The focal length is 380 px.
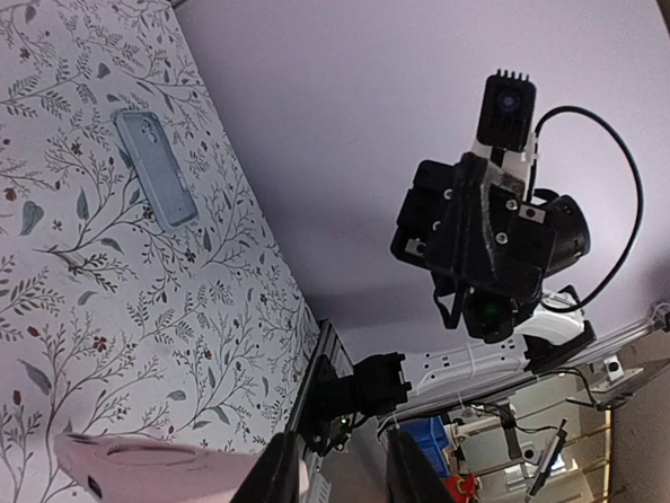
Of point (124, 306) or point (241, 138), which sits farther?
point (241, 138)

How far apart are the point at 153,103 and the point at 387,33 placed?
412mm

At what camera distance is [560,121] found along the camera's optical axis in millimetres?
603

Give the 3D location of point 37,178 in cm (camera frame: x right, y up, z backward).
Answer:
(-24.4, 6.0, -24.7)

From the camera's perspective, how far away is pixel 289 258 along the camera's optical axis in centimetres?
74.2

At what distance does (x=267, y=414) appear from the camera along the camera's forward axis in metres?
0.451

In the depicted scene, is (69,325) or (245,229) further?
(245,229)

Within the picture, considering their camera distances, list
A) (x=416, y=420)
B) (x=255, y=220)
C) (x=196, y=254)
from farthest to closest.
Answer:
(x=416, y=420) > (x=255, y=220) > (x=196, y=254)

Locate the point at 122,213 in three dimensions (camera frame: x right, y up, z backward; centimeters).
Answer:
(-21.0, 3.7, -33.9)

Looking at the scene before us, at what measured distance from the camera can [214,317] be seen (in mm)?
430

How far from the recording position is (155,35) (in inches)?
19.54

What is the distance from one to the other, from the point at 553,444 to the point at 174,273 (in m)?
0.739

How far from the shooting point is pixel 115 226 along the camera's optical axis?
0.326m

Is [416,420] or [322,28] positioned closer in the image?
[322,28]

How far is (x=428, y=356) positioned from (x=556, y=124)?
48.2 cm

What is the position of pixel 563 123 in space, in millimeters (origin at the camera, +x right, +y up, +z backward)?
(424, 239, -603)

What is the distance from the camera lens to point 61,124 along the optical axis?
11.22 inches

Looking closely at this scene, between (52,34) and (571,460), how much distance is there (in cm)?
642.6

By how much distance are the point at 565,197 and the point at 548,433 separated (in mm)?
694

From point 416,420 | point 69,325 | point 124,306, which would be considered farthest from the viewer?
point 416,420

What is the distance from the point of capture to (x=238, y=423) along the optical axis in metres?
0.389

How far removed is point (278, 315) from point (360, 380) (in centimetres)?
16.2

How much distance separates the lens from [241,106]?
66.7 centimetres
